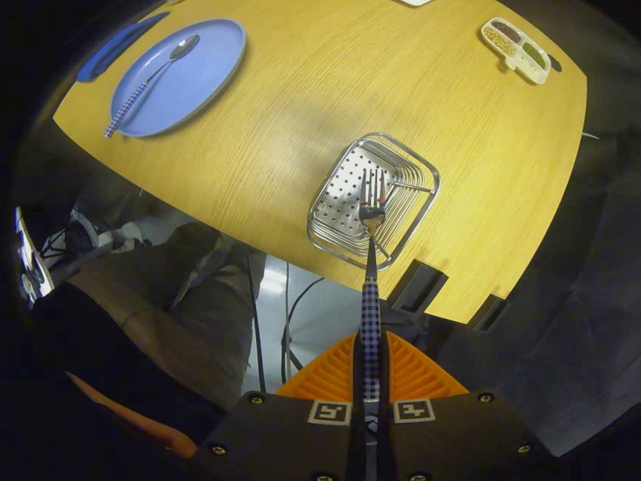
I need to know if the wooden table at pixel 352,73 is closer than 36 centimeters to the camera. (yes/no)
yes
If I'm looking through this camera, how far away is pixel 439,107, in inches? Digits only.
9.1
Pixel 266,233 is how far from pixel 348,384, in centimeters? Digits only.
22.5
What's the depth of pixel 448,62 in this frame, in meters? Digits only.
0.204
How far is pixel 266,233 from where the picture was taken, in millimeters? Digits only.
285
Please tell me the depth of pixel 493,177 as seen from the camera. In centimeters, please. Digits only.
26.3
